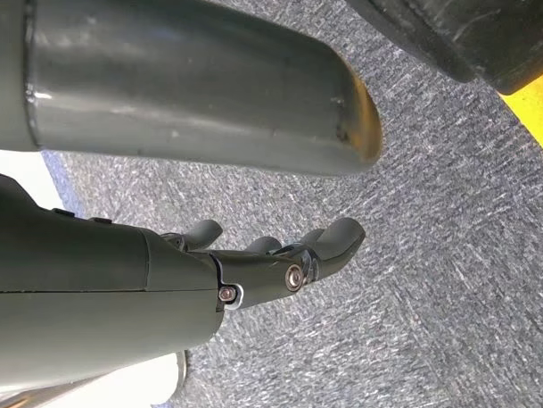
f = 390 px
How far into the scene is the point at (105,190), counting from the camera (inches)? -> 47.9 in
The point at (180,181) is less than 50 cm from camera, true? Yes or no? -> No
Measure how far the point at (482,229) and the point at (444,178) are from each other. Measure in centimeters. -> 9.7 cm
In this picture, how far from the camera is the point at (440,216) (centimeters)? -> 63.2 cm
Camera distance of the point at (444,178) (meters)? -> 0.620 m
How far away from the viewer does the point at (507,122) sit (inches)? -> 22.0 in
